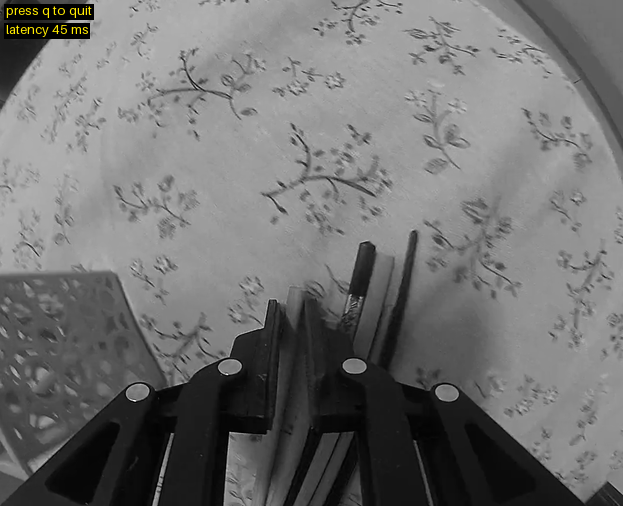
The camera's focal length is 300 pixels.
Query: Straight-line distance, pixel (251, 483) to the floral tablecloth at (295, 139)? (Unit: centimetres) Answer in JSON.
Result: {"estimate_cm": 18.1}
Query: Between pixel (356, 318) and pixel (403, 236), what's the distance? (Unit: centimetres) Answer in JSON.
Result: {"estimate_cm": 3.8}
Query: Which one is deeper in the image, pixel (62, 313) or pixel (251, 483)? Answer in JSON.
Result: {"estimate": "pixel (251, 483)"}
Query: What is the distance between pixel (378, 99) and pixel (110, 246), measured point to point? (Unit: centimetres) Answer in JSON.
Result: {"estimate_cm": 16.0}
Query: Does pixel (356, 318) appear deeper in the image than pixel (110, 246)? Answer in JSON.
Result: {"estimate": false}
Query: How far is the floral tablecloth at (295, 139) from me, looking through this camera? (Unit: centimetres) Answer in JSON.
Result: {"estimate_cm": 12.7}
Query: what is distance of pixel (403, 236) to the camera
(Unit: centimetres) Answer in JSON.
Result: {"estimate_cm": 11.9}
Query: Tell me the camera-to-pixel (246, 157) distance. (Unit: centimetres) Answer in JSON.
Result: {"estimate_cm": 13.0}
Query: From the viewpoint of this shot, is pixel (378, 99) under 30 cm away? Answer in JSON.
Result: {"estimate": true}
